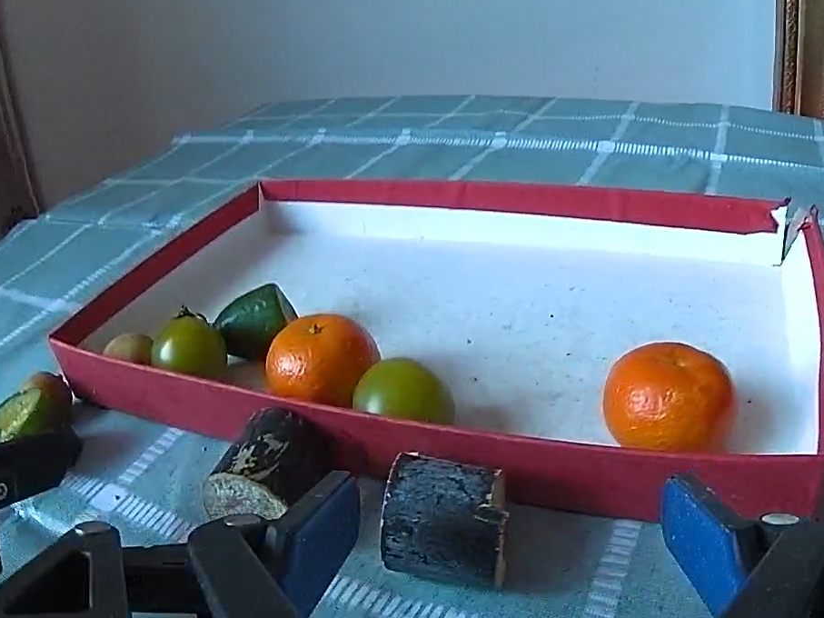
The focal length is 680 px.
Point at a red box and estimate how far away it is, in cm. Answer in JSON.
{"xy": [435, 264], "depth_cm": 35.9}
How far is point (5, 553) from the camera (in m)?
0.191
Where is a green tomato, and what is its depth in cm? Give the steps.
Location: (394, 387)
Endpoints: (359, 382), (450, 395)
Span in pixels = √((450 − 359)² + (395 − 382)²) = 92 px
True span ≈ 3.1 cm
Depth = focal length × true span ÷ span in pixels = 680 × 3.1 ÷ 92 = 22.9 cm
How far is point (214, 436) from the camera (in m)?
0.248
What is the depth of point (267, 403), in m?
0.217
